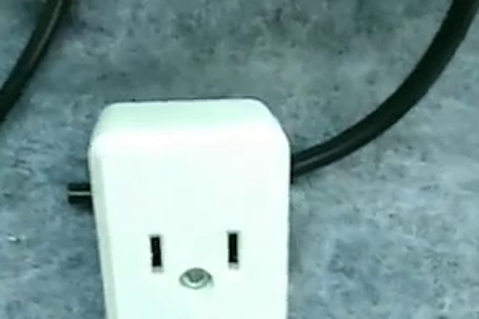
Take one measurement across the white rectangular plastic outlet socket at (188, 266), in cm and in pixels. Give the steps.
Physical size ≈ 3.0 cm
Opposite edges: (100, 266), (287, 266)
Apparent size = 287 - 100 = 187 px
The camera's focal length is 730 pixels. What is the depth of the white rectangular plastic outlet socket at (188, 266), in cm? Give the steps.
Depth = focal length · physical size / apparent size = 730 · 3.0 / 187 = 11.7 cm
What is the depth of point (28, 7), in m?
0.122
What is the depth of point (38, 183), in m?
0.129
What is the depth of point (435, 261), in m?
0.139
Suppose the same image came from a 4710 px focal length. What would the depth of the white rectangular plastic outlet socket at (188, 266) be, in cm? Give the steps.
Depth = focal length · physical size / apparent size = 4710 · 3.0 / 187 = 75.6 cm
